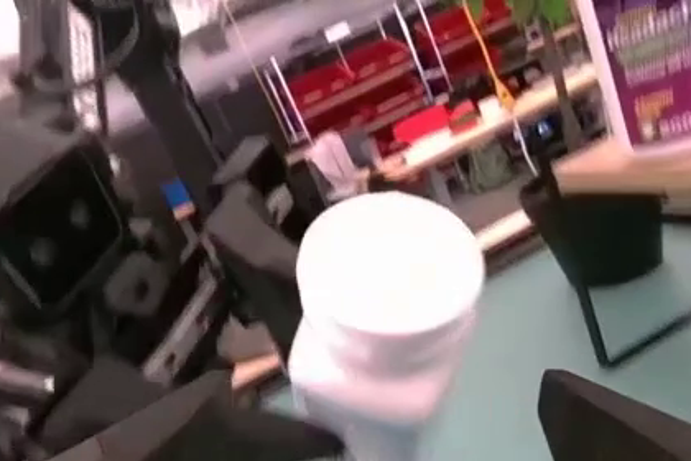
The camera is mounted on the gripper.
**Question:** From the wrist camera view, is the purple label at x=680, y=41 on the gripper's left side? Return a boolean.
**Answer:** false

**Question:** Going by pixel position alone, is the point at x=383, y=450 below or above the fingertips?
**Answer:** below

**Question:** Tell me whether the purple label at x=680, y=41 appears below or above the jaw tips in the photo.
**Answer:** above

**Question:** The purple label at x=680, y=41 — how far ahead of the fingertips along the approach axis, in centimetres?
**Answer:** 14.7 cm

